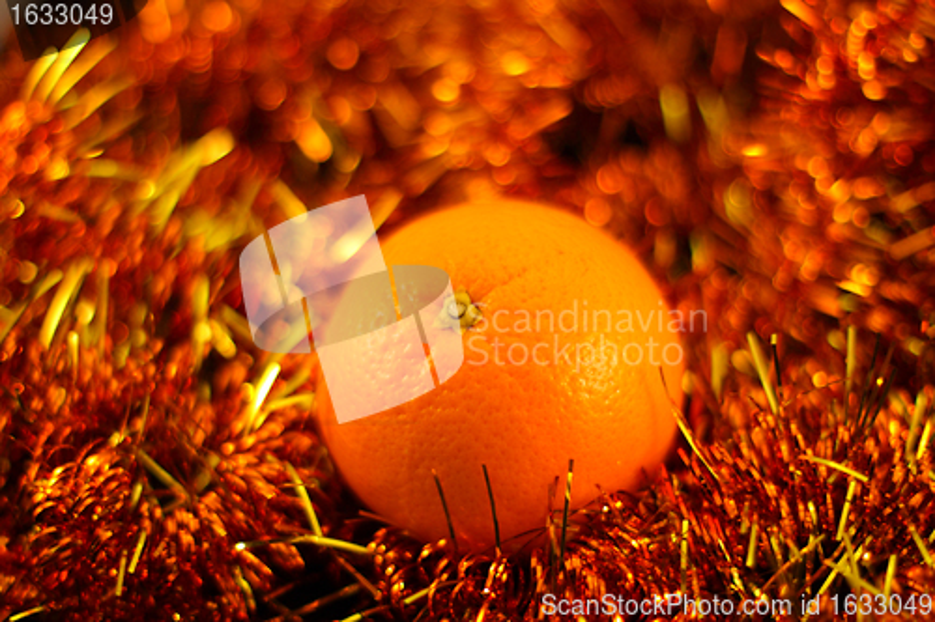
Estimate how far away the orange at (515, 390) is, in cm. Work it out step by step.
Opposite edges: (317, 376), (681, 376)
Actual size ≈ 6.2 cm
Apparent size = 681 − 317 = 364 px
Focal length ≈ 2200 px
Distance = focal length × actual size ÷ apparent size = 2200 × 6.2 ÷ 364 = 37.5 cm
